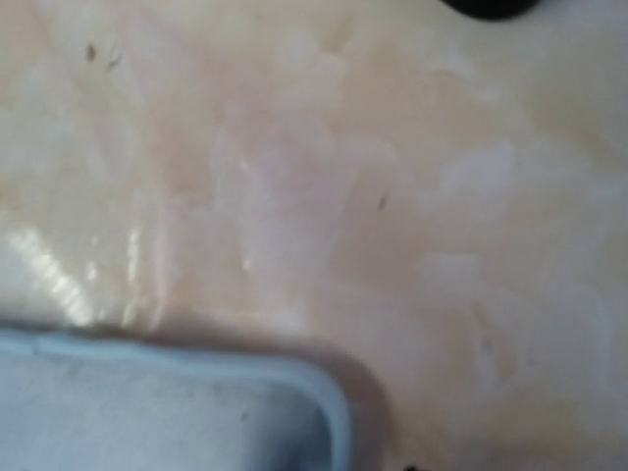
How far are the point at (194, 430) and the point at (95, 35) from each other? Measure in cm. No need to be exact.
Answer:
10 centimeters.
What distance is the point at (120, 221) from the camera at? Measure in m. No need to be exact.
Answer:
0.11 meters.
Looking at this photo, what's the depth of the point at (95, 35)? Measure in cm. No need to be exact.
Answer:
12 centimeters.
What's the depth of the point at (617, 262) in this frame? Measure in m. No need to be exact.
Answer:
0.10 meters.
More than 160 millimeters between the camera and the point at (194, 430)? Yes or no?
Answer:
No.
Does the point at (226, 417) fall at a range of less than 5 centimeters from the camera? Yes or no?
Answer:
No.
